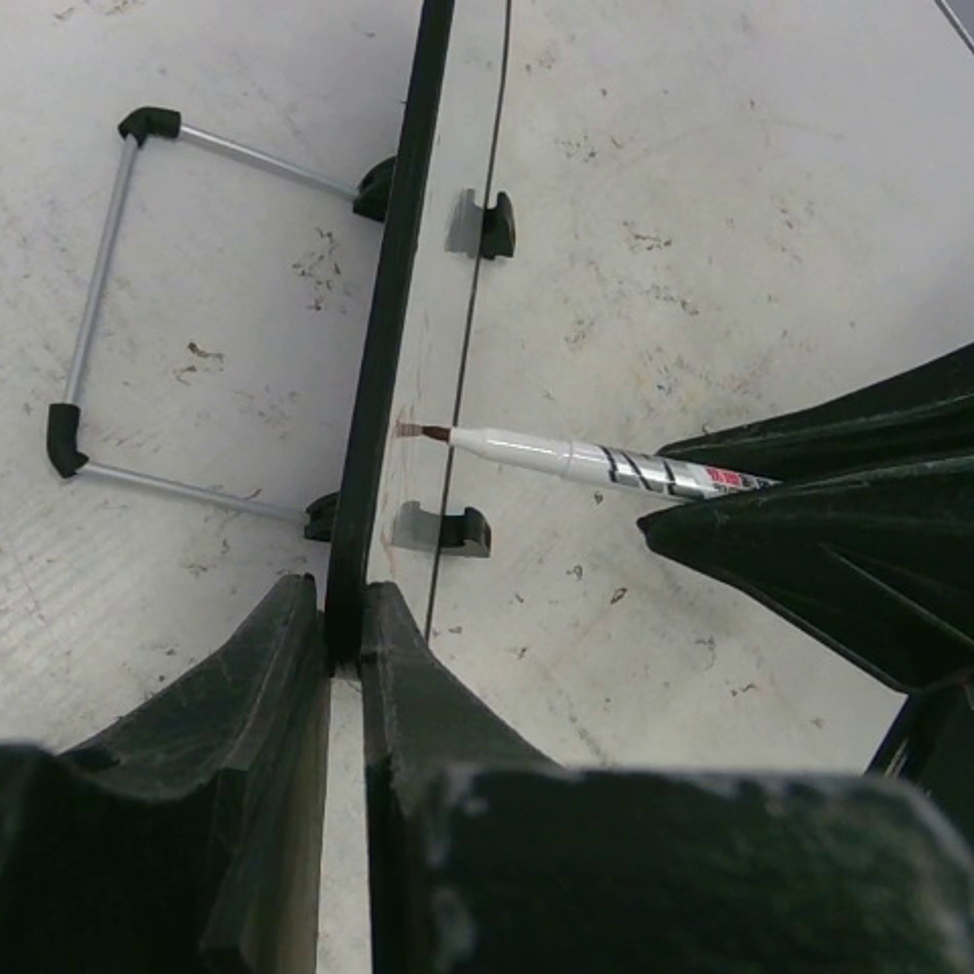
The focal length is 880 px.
Compute the lateral displacement of the marker from the center of the fingertips. Use centimetres. Answer in a sentence. Answer: Compared with the fingertips, the marker sits off to the side by 5.5 cm to the right.
Still short of the marker after the jaws advance 3 cm straight ahead? Answer: Yes
